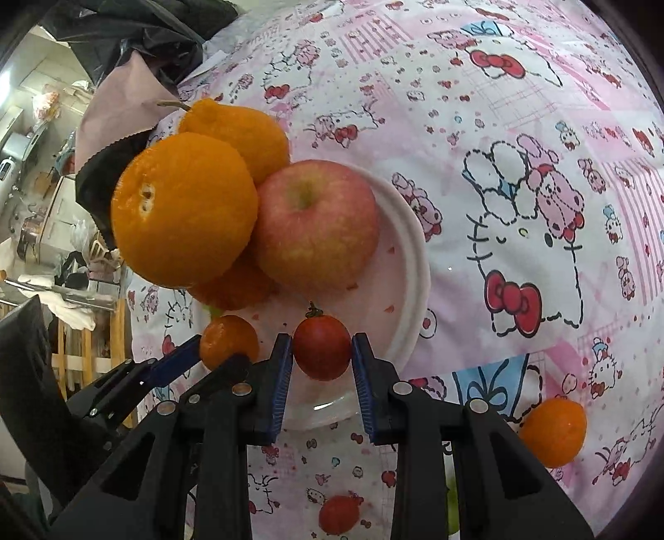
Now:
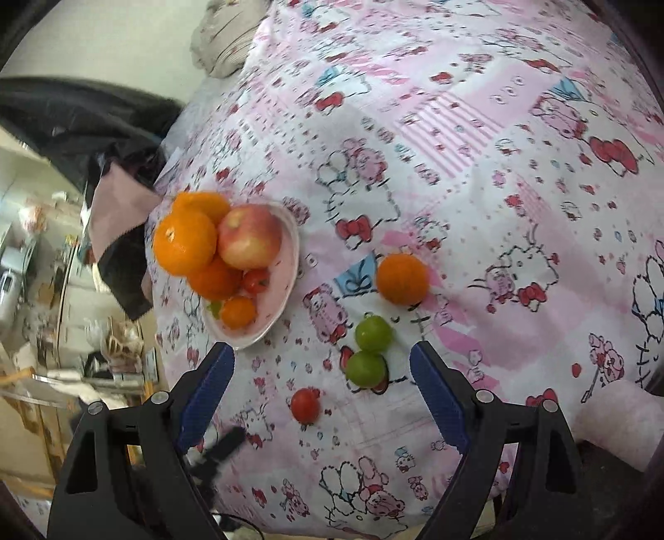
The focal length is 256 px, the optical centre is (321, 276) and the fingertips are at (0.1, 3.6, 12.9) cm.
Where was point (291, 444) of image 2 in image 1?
[296, 536]
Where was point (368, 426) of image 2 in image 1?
out of view
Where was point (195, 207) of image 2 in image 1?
[220, 126]
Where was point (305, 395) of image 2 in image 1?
[344, 504]
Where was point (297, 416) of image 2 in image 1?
[325, 523]
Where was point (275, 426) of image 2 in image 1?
[281, 505]
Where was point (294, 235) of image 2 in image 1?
[412, 258]
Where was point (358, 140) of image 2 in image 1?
[547, 150]
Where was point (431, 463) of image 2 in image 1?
out of view
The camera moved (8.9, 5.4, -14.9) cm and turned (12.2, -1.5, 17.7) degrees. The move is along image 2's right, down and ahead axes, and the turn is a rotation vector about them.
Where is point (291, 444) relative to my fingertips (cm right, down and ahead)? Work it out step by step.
Same point in image 1: (296, 536)
Lens distortion: too large to triangulate
Depth ≈ 23.6 cm
Right of the camera ≈ -3.3 cm
Down from the camera ≈ 18.5 cm
Offset = (right, down, depth) − fingertips = (-3.3, 18.5, 23.6) − (0.1, 3.6, 12.9) = (-3.4, 14.9, 10.7) cm
Between the fingers? no
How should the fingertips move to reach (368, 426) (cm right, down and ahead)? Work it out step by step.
Same point in image 1: out of view, so can't triangulate
Depth ≈ 19.7 cm
Right of the camera ≈ 4.2 cm
Down from the camera ≈ 13.4 cm
Offset = (right, down, depth) − fingertips = (4.2, 13.4, 19.7) − (0.1, 3.6, 12.9) = (4.1, 9.8, 6.8) cm
Between the fingers? no
